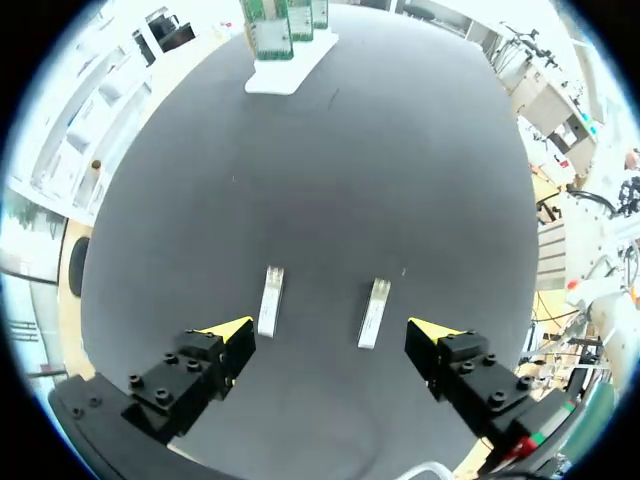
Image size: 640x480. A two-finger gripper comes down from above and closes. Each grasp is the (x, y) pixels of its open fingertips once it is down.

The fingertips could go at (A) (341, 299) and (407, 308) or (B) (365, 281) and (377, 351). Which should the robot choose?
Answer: A

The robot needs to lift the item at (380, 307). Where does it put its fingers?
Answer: [[351, 309], [392, 317]]

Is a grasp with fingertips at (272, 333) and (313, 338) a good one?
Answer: No

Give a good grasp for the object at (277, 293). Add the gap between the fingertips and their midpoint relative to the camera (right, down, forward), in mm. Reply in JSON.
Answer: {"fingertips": [[251, 298], [292, 308]], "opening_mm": 37, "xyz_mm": [-48, 49, 166]}

